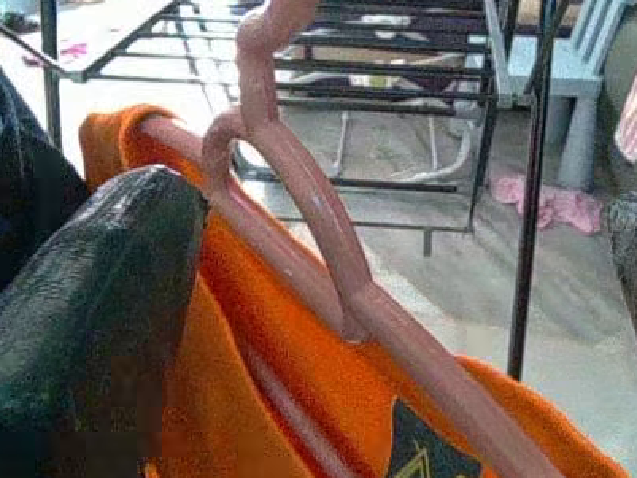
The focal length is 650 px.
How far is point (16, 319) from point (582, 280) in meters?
1.21

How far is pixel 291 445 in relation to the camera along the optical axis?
0.606 feet

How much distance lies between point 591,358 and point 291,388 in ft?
3.13

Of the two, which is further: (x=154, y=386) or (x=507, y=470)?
(x=507, y=470)

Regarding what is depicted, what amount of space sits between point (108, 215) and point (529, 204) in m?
0.65

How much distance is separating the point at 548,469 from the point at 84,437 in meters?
0.09

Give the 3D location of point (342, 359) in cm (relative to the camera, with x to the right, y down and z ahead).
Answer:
(0.7, 3.2, 17.4)

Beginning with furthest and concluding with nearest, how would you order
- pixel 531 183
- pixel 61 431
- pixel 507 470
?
1. pixel 531 183
2. pixel 507 470
3. pixel 61 431

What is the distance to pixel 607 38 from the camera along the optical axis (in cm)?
124.7

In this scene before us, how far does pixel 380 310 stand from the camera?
6.19 inches

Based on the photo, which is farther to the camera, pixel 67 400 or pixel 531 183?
pixel 531 183

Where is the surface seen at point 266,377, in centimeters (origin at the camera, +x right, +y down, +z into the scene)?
(-1.4, 3.9, 19.0)

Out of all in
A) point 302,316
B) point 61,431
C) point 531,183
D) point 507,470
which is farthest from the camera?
point 531,183

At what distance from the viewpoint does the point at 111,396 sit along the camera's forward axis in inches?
2.82

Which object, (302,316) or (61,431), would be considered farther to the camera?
(302,316)

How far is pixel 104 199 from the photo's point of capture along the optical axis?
86mm

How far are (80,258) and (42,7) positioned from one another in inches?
29.66

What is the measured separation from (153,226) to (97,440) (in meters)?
0.03

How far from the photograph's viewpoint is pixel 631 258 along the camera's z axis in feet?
0.29

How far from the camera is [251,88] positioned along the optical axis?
0.494ft

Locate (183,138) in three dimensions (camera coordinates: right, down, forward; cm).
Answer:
(-3.8, -2.9, 18.9)

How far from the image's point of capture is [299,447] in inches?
7.31

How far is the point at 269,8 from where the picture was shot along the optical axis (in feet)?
0.45
